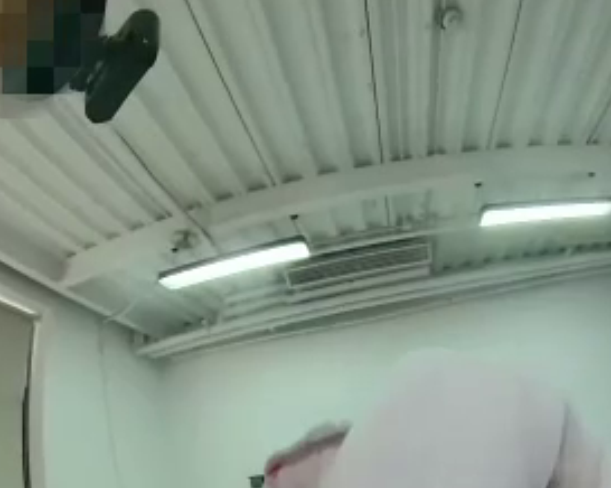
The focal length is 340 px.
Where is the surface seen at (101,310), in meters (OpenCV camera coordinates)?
(-1.843, 0.480, 2.980)

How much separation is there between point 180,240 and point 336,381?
76.46 inches

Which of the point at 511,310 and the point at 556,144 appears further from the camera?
the point at 511,310

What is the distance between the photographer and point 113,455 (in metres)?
2.599

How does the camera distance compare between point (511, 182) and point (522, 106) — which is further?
point (511, 182)

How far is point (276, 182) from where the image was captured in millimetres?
2343

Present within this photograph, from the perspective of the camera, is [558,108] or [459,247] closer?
[558,108]

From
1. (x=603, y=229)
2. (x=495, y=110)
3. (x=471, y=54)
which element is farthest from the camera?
(x=603, y=229)

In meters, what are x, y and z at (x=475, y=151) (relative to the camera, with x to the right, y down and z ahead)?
(1.080, -0.677, 2.132)

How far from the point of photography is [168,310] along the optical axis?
3580 millimetres

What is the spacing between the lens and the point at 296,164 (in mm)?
2272

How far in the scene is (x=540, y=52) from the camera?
4.997ft

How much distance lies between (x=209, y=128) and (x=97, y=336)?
7.497 ft

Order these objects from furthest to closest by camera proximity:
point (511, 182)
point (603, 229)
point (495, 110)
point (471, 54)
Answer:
1. point (603, 229)
2. point (511, 182)
3. point (495, 110)
4. point (471, 54)

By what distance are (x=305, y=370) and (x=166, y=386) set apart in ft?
5.432

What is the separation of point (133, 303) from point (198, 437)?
4.875ft

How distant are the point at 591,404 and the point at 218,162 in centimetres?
373.5

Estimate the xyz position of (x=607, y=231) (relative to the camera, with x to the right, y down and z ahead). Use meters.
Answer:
(3.117, -0.368, 2.765)

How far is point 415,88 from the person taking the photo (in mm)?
1803

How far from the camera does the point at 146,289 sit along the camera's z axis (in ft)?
10.611

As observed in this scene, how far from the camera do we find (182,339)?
10.903 feet

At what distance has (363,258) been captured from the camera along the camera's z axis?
2.810m

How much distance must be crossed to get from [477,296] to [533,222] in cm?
93.6
